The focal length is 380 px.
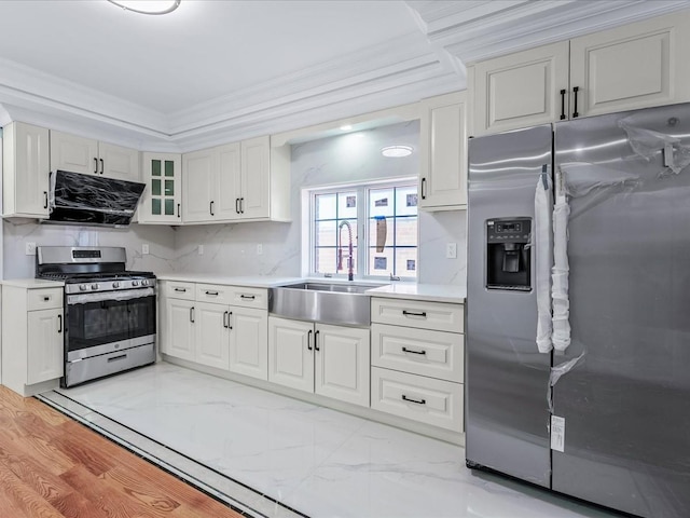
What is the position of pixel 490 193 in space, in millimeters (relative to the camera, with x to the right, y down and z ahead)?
(721, -324, 1867)

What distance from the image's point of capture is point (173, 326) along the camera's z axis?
142 inches

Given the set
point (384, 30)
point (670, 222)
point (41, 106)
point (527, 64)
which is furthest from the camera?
point (41, 106)

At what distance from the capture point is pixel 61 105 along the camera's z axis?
10.0ft

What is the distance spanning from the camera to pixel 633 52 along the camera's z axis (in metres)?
1.66

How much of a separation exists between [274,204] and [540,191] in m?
2.35

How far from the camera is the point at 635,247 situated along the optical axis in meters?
1.57

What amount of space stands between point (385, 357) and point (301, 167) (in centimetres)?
203

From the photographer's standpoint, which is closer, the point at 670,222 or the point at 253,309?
the point at 670,222

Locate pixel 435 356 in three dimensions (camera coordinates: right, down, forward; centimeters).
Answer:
(54, 58, 224)

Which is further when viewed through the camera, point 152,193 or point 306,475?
point 152,193

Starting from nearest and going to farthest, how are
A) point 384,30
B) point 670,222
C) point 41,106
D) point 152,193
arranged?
point 670,222, point 384,30, point 41,106, point 152,193

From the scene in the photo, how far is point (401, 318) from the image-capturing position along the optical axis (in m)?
2.35

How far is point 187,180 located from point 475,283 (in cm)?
327

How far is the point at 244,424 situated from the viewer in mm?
2477

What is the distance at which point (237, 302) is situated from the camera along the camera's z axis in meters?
3.15

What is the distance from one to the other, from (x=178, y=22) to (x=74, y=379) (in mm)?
2803

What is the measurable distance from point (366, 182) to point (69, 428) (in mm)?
2754

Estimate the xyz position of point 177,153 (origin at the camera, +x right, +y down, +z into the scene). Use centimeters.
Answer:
(-180, -113, 402)

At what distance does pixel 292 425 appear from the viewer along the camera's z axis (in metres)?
2.48

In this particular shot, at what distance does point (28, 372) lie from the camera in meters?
2.86

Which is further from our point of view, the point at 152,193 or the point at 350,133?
the point at 152,193

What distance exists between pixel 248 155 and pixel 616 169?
2909 mm
